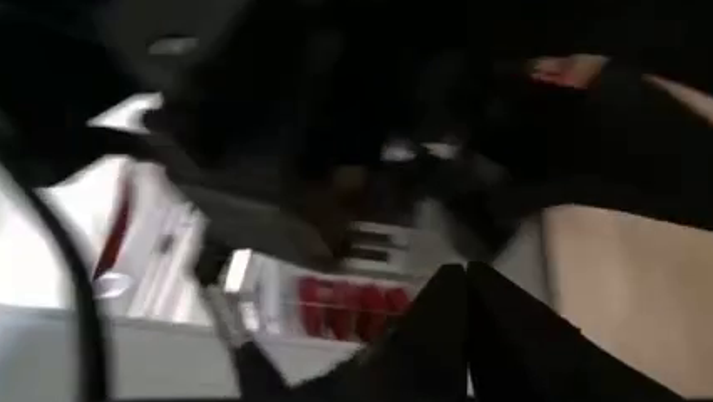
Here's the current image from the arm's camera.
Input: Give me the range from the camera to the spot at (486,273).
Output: 3.7 in
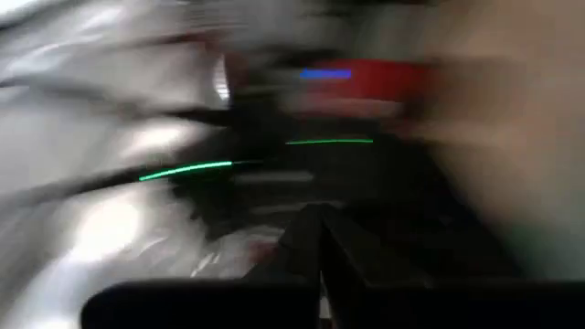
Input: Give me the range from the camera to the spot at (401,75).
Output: 18.1 in
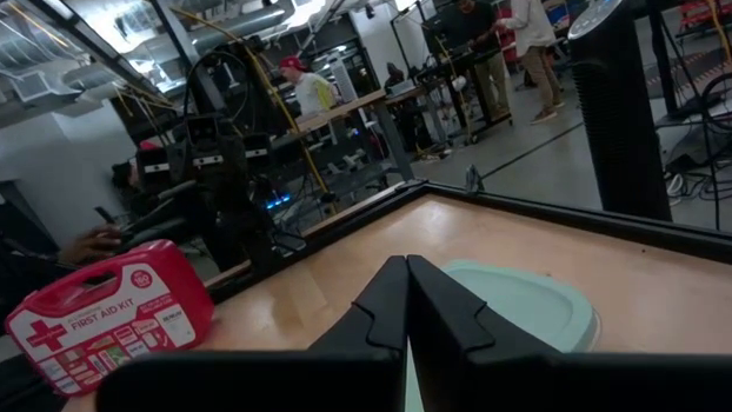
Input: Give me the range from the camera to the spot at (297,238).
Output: 30.8 in
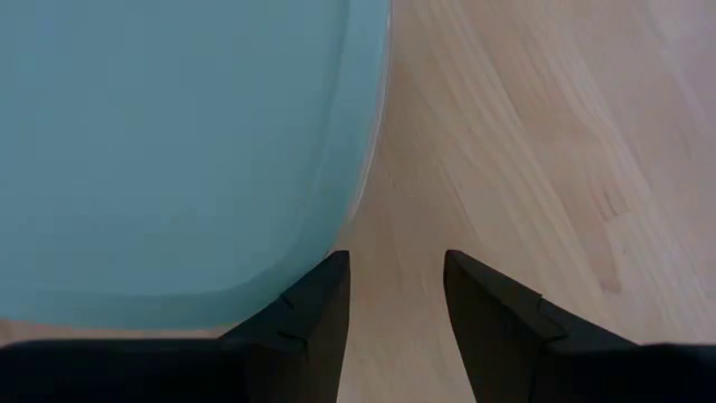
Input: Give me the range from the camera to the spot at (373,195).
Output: 6.5 in
